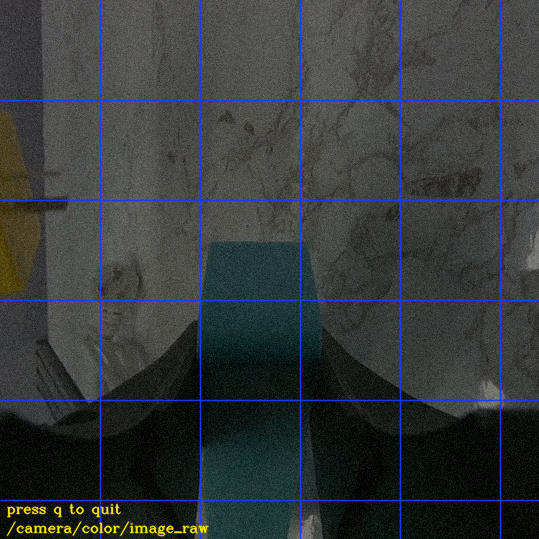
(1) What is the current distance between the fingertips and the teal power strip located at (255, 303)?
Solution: About 36 mm.
